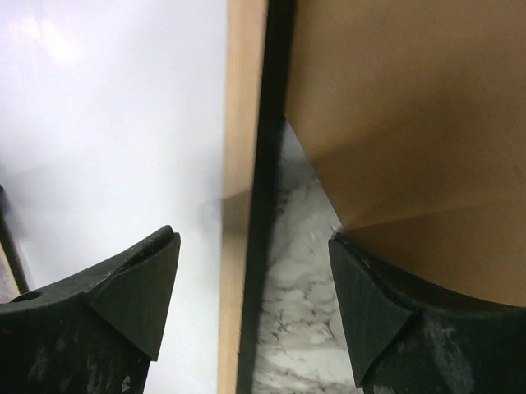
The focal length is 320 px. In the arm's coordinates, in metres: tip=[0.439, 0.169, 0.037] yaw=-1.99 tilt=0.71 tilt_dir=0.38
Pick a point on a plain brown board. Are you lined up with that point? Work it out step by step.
Plain brown board: at (406, 106)
Spot straight below the gripper: (276, 223)
Offset right in the picture ≈ 0.055 m
Offset up in the picture ≈ 0.062 m
Picture right, in the arm's axes = (cos(yaw), sin(yaw)) = (cos(-1.99), sin(-1.99)) = (-0.407, -0.913)
Picture up, in the arm's axes = (-sin(yaw), cos(yaw)) = (0.913, -0.407)
Move = offset right × picture right + offset up × picture up = 0.055 × (-0.407, -0.913) + 0.062 × (0.913, -0.407) = (0.034, -0.075) m
Goal = tip + move = (0.439, 0.169) + (0.034, -0.075) = (0.473, 0.094) m
Length of the move = √(0.034² + (-0.075)²) = 0.082 m
Lined up (within 0.02 m)? 0.082 ≥ 0.02, so no
